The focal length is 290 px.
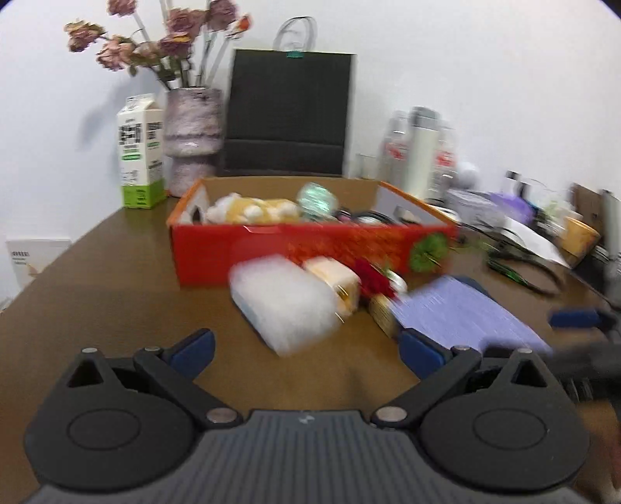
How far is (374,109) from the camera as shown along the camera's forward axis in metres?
0.629

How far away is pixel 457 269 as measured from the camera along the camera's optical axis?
376 mm

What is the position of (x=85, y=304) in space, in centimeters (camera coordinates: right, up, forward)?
(-23.9, -4.8, 24.0)

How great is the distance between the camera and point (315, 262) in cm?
27.9

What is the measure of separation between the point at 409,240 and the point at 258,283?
18.0 cm

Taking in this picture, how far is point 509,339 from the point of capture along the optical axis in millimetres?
194

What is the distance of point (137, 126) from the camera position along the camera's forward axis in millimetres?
437

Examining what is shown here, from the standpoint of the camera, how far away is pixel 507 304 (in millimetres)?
299

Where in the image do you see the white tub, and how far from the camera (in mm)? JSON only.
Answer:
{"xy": [283, 302], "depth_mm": 217}

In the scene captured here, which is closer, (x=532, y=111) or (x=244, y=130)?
(x=244, y=130)

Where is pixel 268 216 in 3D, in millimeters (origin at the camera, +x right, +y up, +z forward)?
(-52, 57, 372)

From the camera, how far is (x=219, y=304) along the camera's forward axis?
0.881 ft

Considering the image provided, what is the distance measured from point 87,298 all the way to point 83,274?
64 mm

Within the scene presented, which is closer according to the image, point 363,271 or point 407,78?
point 363,271

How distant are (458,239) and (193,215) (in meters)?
0.438

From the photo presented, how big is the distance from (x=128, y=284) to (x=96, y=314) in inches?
2.31

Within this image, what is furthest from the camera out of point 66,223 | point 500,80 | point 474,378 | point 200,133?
point 66,223

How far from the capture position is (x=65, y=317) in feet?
0.709
